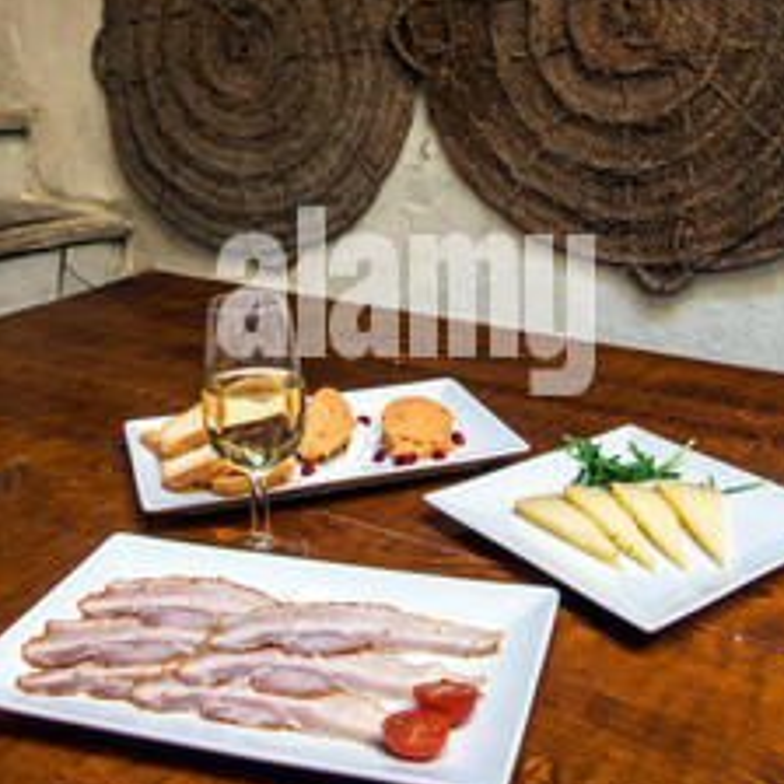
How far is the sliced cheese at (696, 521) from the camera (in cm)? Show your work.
Edge pixels: (667, 479), (724, 565)
True size ≈ 7.8 cm
Apparent size = √((724 − 667)² + (565 − 479)²) = 103 px
Focal length ≈ 1000 px
Distance from the camera = focal length × true size / apparent size = 1000 × 7.8 / 103 = 75.7 cm
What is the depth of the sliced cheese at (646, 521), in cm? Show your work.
Edge pixels: (615, 484), (684, 568)
True size ≈ 8.2 cm
Apparent size = √((684 − 615)² + (568 − 484)²) = 109 px
Distance from the camera = focal length × true size / apparent size = 1000 × 8.2 / 109 = 75.2 cm
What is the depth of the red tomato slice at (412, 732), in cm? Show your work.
Edge pixels: (381, 731), (452, 731)
True size ≈ 3.7 cm
Apparent size = 452 − 381 = 71 px
Distance from the camera = focal length × true size / apparent size = 1000 × 3.7 / 71 = 52.1 cm
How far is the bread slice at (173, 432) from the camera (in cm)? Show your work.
Edge pixels: (142, 443), (204, 415)
True size ≈ 5.9 cm
Apparent size = √((204 − 142)² + (443 − 415)²) = 68 px
Distance from the camera = focal length × true size / apparent size = 1000 × 5.9 / 68 = 86.8 cm
